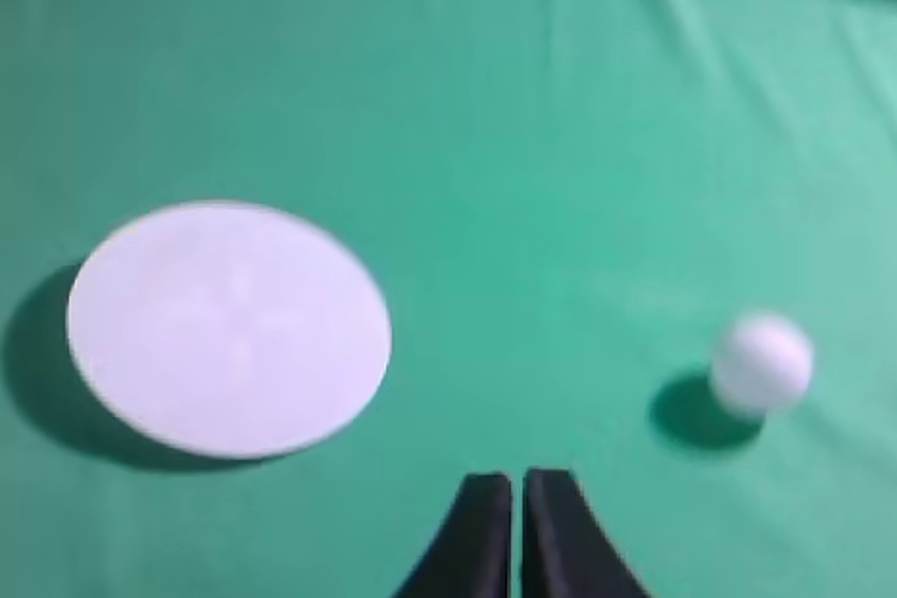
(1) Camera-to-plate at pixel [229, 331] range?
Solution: 358 millimetres
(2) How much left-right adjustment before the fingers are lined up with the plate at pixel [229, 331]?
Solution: Left: 109 millimetres
